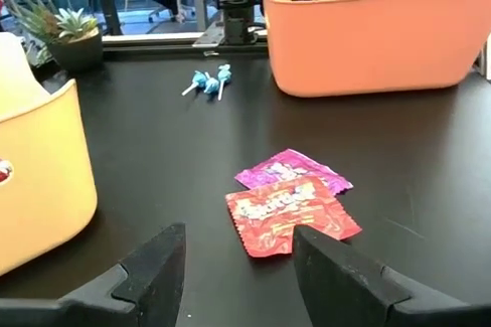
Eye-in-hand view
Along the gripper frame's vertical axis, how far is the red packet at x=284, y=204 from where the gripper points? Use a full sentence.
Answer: The up/down move of the end effector in its own frame that lines it up with the red packet at x=284, y=204 is 5 centimetres down.
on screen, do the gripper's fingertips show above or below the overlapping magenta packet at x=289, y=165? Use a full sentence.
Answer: In the picture, the gripper's fingertips are below the overlapping magenta packet at x=289, y=165.
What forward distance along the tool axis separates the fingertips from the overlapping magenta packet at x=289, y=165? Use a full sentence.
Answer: The along-axis distance from the fingertips to the overlapping magenta packet at x=289, y=165 works out to 21 centimetres.
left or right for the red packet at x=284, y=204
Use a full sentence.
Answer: The red packet at x=284, y=204 lies to the gripper's right.
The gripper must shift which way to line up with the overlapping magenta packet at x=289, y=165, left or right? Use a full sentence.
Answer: To center on the overlapping magenta packet at x=289, y=165, the arm must translate right.
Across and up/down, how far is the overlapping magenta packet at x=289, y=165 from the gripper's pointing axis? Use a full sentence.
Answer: To line the gripper up with the overlapping magenta packet at x=289, y=165 in its own frame, it should move 7 centimetres right and 4 centimetres down.
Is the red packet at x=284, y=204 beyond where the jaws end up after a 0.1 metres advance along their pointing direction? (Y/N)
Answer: Y.
